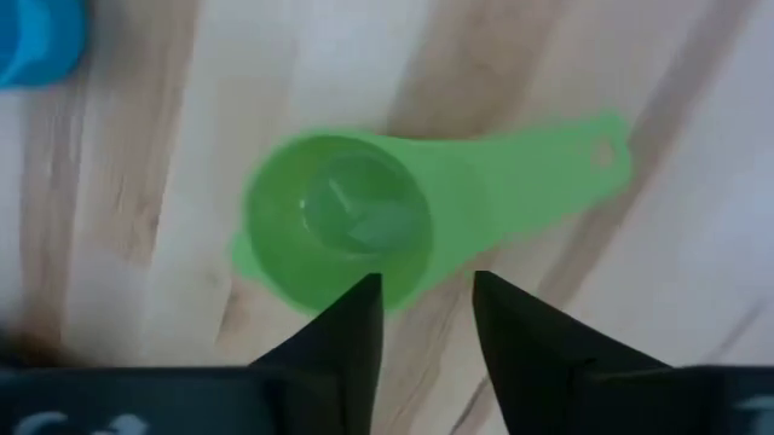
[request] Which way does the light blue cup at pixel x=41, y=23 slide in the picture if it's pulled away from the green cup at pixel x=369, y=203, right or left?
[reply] left
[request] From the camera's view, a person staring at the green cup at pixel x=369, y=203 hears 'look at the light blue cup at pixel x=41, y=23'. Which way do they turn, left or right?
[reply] left
